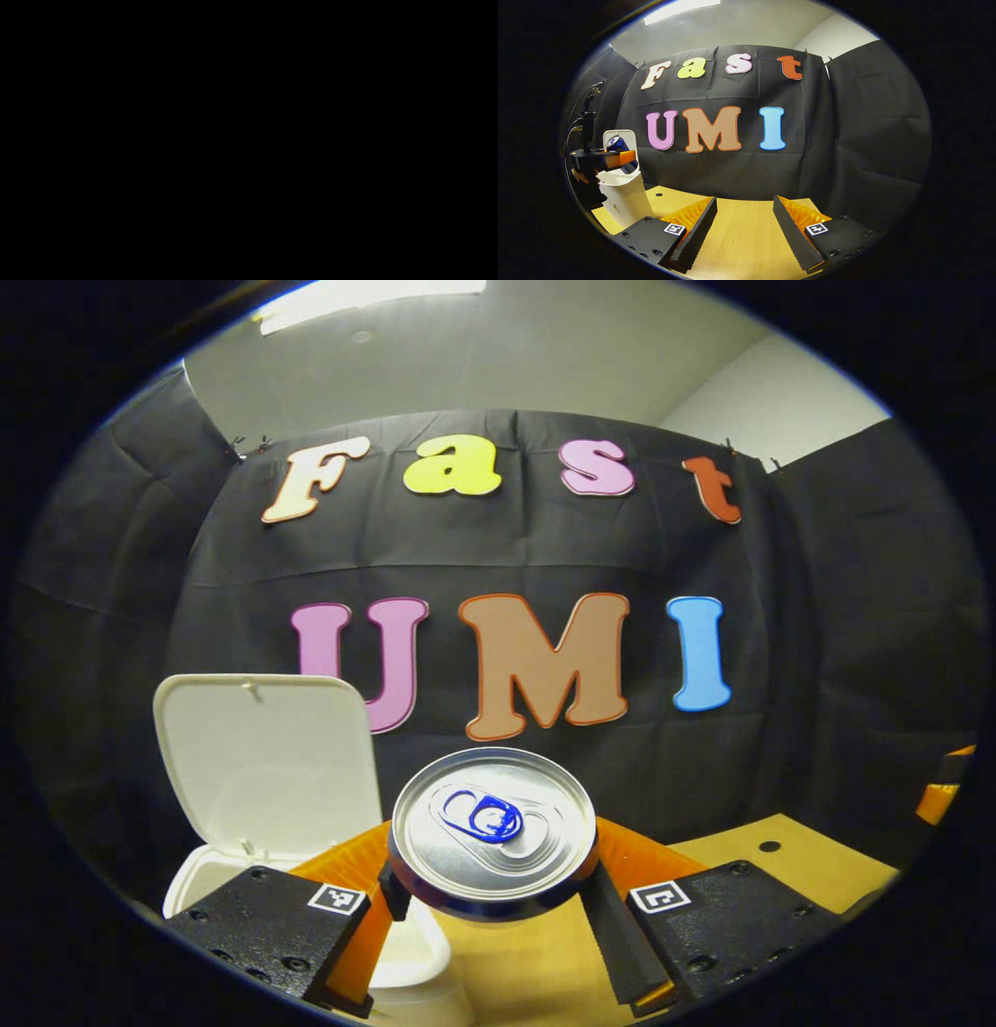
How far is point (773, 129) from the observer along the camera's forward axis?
738 millimetres

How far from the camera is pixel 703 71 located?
0.721 meters

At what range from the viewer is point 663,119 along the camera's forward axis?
75.1cm

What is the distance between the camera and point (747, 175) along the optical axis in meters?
0.789

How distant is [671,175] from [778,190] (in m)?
0.751

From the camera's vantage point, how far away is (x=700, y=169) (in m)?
0.800

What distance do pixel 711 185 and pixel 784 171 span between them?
1.607 feet

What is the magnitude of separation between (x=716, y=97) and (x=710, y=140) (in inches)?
12.13

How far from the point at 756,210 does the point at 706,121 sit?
657 millimetres

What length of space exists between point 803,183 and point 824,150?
0.934 ft

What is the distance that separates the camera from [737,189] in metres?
0.809

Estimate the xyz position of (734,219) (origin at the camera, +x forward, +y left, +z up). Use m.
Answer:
(0.530, 0.041, -0.362)

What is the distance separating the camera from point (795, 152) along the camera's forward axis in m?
0.744

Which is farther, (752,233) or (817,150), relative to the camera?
(817,150)

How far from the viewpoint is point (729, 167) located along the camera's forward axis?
31.08 inches

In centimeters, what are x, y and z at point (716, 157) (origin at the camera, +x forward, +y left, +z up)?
(78.3, 16.6, -3.2)

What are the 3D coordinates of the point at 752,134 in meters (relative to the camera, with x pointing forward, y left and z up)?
(0.750, -0.060, 0.123)

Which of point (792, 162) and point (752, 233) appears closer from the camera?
point (752, 233)

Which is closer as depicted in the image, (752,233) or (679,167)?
(752,233)

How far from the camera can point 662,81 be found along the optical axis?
0.721 meters

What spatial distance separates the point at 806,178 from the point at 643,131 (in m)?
1.245
